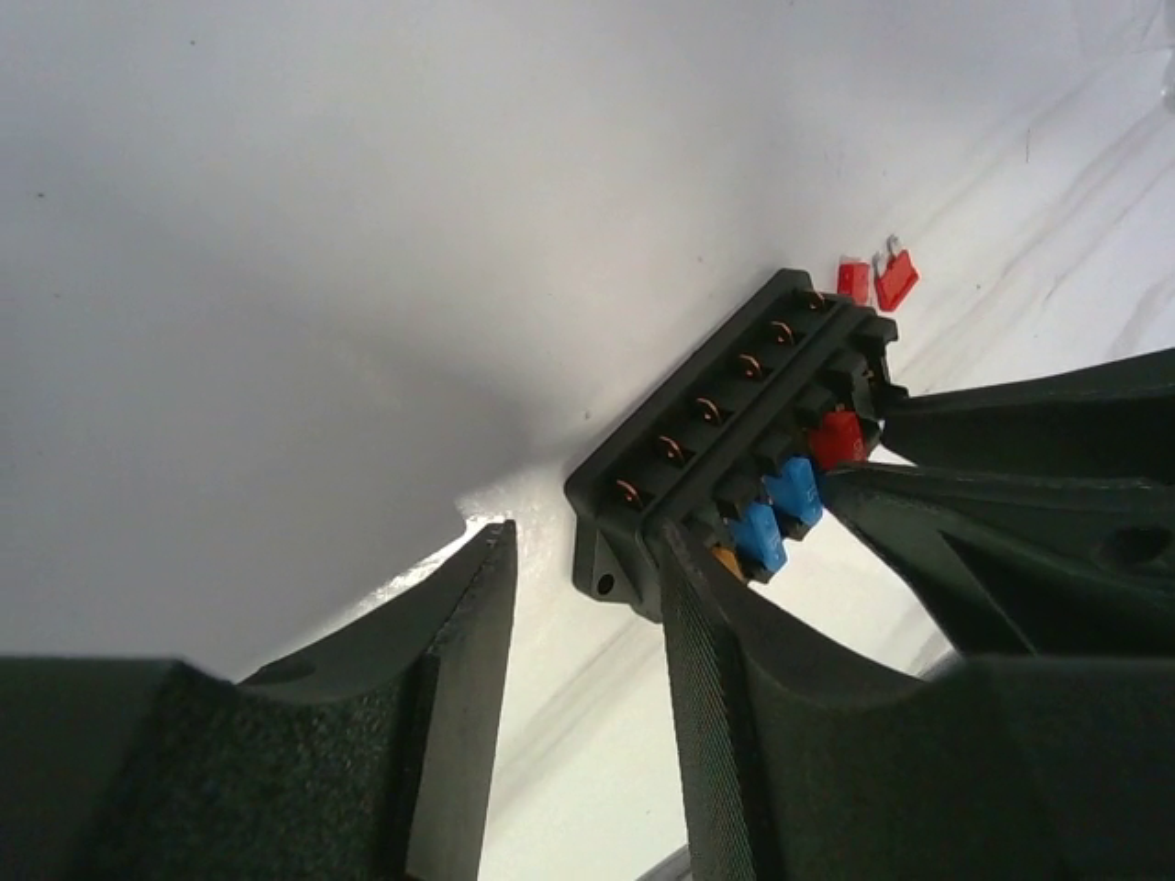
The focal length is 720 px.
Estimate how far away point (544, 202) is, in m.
0.146
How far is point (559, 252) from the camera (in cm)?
15.1
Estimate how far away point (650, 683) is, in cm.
20.8
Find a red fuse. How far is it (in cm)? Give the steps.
Location: (838, 441)
Opposite edges: (809, 447), (862, 431)
Size in pixels = sqrt((862 - 809)^2 + (447 - 431)^2) = 55 px
Real size ≈ 1.3 cm
Distance from the camera = focal length * real size / size in pixels = 720 * 1.3 / 55 = 17.0 cm
